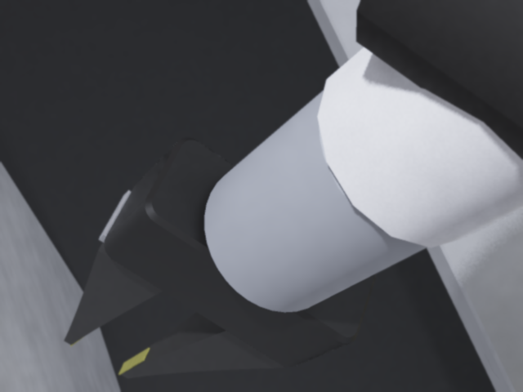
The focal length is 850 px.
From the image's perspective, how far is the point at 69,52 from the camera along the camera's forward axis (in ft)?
5.235

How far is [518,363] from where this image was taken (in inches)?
21.30

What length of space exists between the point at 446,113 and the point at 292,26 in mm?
1485

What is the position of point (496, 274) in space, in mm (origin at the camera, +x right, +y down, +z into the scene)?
(156, 52, 562)

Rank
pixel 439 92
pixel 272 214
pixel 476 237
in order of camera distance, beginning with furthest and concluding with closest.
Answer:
pixel 476 237 > pixel 272 214 > pixel 439 92

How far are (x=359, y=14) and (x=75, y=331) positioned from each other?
0.265m

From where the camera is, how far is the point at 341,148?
0.681ft

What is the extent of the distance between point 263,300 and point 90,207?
1.254 meters

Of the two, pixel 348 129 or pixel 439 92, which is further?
pixel 348 129

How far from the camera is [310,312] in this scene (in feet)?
0.929

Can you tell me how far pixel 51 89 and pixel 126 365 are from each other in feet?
4.021

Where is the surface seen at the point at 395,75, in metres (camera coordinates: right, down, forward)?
(0.030, -0.027, 0.191)

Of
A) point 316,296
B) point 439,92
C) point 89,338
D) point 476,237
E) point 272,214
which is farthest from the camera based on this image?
point 89,338

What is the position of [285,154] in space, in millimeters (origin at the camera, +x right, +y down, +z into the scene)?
(7, -11, 233)

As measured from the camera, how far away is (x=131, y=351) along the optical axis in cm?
139.4

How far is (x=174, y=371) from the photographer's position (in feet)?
1.265

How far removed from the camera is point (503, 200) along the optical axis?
0.194 metres

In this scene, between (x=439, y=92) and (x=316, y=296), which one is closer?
(x=439, y=92)

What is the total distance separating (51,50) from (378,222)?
4.842 feet

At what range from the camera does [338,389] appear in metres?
1.383

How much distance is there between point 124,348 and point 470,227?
1244mm

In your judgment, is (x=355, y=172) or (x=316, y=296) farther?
(x=316, y=296)

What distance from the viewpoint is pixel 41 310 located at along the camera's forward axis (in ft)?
2.496
